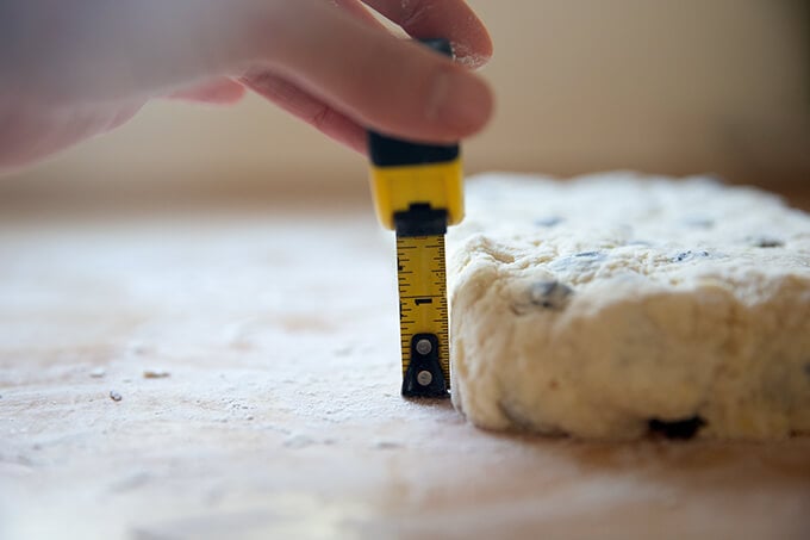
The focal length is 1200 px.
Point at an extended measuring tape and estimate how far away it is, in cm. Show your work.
Location: (418, 243)
Endpoints: (425, 39), (425, 393)
Size in the image = 393 - 39 = 354 px
Actual size: about 9.6 cm
Depth = focal length * actual size / size in the image = 1200 * 9.6 / 354 = 32.5 cm
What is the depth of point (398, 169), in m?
0.309
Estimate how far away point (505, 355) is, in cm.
30.3
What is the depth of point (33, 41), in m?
0.287
